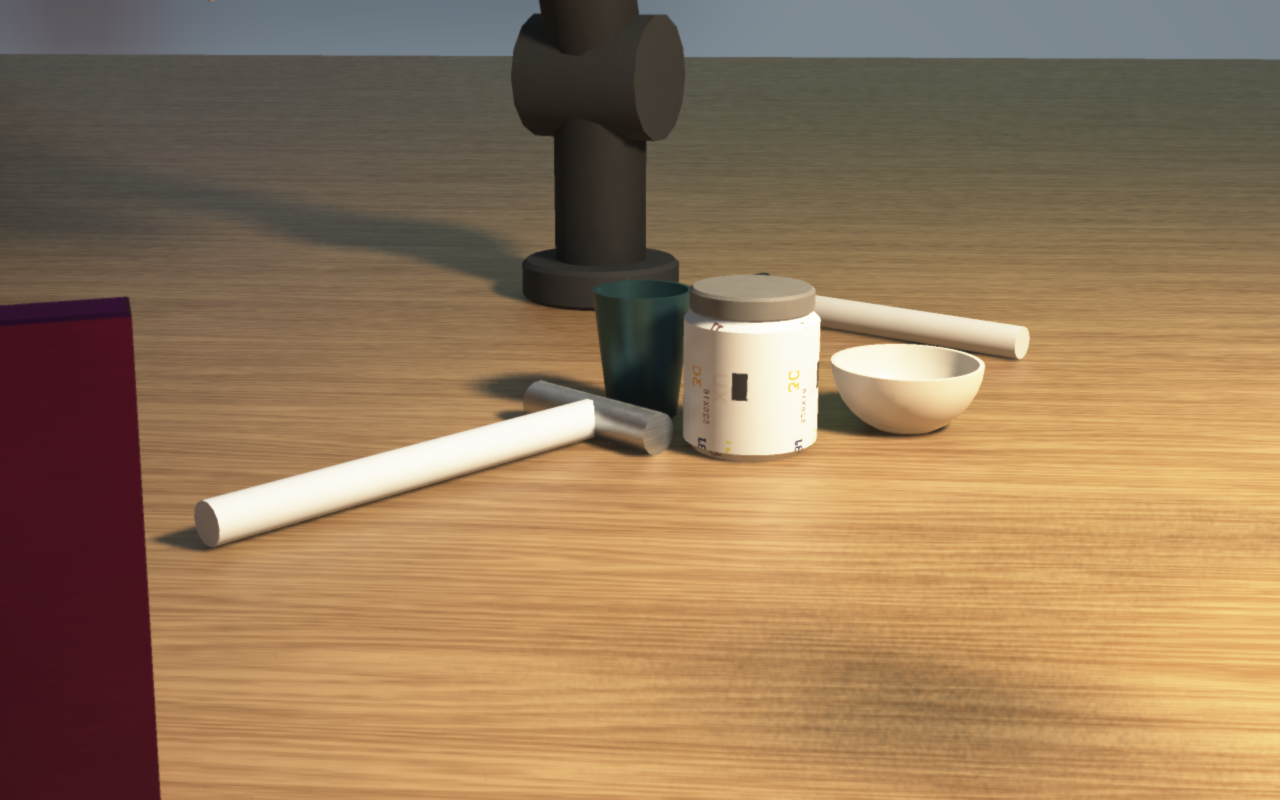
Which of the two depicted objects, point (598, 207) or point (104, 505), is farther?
point (598, 207)

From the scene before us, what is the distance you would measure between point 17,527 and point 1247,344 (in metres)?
1.043

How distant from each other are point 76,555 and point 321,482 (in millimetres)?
385

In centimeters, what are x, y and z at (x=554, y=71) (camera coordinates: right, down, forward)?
(-7.3, -28.2, 132.5)

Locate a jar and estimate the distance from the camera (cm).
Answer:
(751, 367), 91.7 cm

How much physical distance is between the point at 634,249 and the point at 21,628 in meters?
0.960

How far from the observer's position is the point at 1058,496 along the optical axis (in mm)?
877

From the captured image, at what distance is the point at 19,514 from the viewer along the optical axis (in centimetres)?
42.8

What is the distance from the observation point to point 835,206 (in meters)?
1.960

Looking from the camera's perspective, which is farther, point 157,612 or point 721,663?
point 157,612

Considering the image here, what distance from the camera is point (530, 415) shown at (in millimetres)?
944

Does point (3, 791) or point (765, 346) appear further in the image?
point (765, 346)

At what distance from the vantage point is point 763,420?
0.926 metres

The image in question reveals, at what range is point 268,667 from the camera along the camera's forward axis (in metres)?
0.661

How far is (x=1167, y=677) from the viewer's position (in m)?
0.652

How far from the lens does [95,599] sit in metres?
0.460

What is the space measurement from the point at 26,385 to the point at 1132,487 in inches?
26.20

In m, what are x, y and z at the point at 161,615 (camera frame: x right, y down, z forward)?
(-0.221, 0.100, 0.714)

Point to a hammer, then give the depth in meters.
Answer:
[434, 461], 0.881 meters
